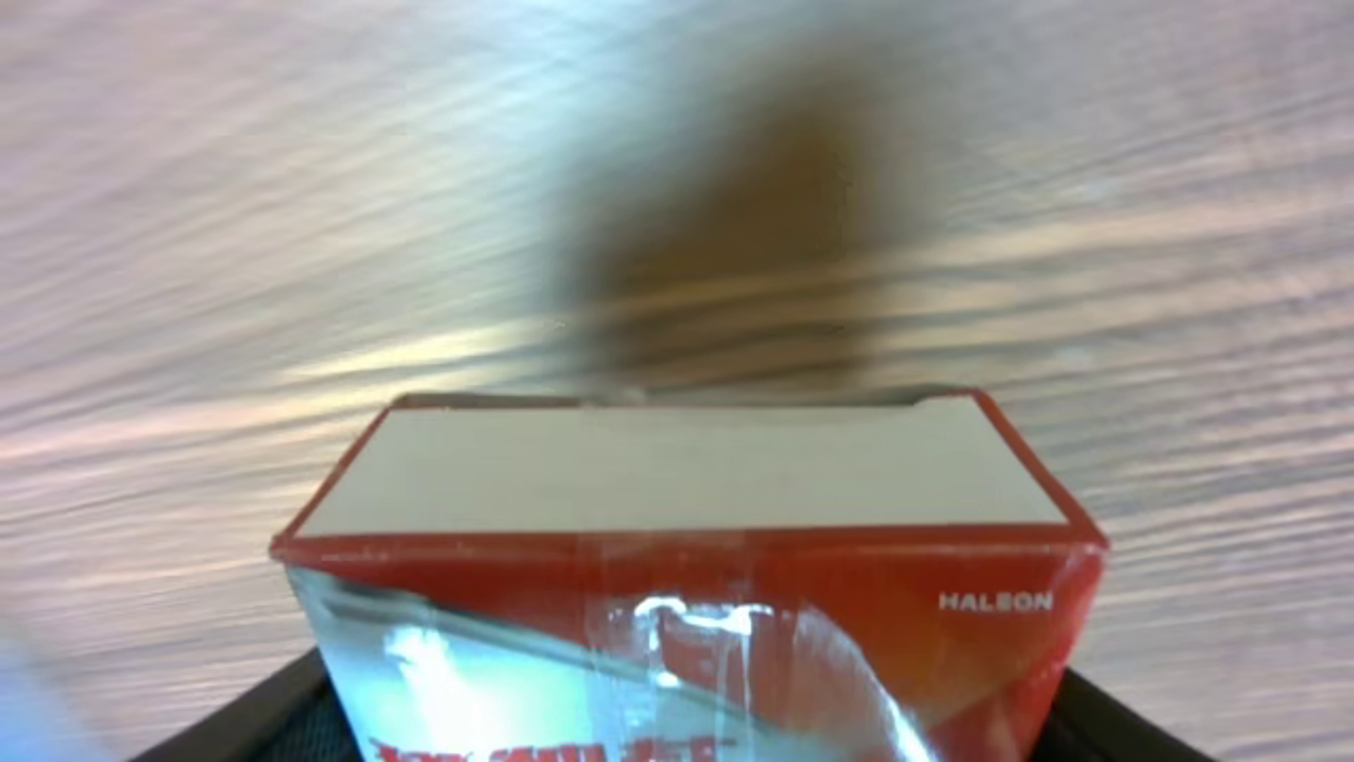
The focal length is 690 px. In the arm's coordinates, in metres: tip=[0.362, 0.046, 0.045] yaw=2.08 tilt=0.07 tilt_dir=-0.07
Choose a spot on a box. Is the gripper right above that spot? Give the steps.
Box: pixel (642, 583)
Where the gripper would land: (683, 403)
Offset right in the picture: about -0.001 m
Offset up in the picture: about 0.034 m, after correcting for the viewing angle (in raw pixels, the point is below the landing spot)
Picture right, in the arm's axes = (cos(yaw), sin(yaw)) = (cos(2.08), sin(2.08)) = (-0.487, 0.873)
Picture up, in the arm's axes = (-sin(yaw), cos(yaw)) = (-0.873, -0.487)
Move = offset right * picture right + offset up * picture up = -0.001 * (-0.487, 0.873) + 0.034 * (-0.873, -0.487) = (-0.029, -0.017) m
Target = tip + move = (0.362, 0.046) + (-0.029, -0.017) = (0.333, 0.029) m
Distance to move = sqrt((-0.029)^2 + (-0.017)^2) = 0.034 m
Lined up (within 0.02 m)? 0.034 >= 0.02, so no
